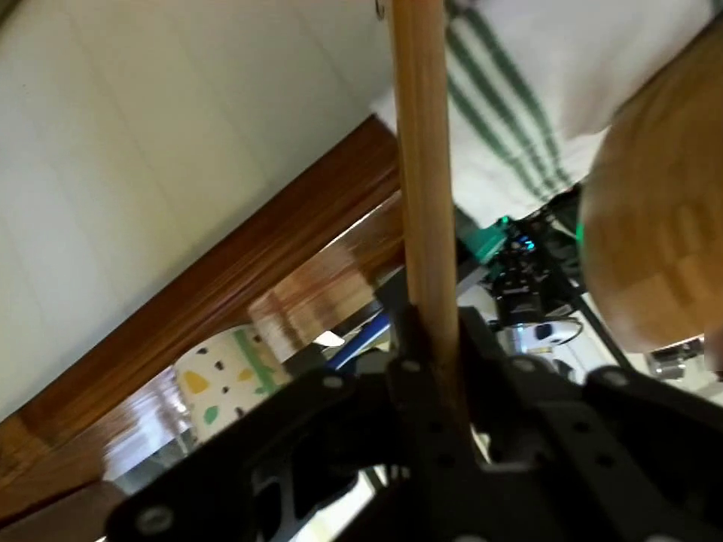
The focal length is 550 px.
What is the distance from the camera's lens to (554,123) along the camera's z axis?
0.930 feet

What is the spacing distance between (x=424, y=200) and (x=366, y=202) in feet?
0.471

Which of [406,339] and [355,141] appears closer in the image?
[406,339]

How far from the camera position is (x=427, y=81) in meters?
0.132

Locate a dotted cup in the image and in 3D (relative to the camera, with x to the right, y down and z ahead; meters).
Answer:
(222, 376), at (-0.084, 0.064, 0.330)

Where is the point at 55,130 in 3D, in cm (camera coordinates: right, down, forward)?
(-27.7, -12.7, 48.9)

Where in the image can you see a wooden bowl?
(696, 187)

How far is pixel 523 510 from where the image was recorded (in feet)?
0.285

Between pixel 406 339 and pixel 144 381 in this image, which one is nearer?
pixel 406 339

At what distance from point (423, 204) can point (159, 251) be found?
355 millimetres

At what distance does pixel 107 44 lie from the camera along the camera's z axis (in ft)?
1.535

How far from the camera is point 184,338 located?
325mm

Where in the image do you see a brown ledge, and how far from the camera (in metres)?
(214,285), 0.310 metres

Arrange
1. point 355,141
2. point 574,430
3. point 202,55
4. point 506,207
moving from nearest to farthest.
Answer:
point 574,430, point 355,141, point 506,207, point 202,55

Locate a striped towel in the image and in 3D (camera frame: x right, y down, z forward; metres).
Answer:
(516,114), at (0.075, -0.076, 0.271)

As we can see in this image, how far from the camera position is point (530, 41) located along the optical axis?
0.818 ft

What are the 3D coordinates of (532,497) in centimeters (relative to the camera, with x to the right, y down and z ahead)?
(2.7, 3.7, 9.0)

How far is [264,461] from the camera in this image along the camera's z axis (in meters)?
0.095

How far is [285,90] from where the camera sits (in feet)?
1.340

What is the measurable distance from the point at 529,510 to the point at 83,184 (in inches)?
19.20

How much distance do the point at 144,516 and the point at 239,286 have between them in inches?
9.11
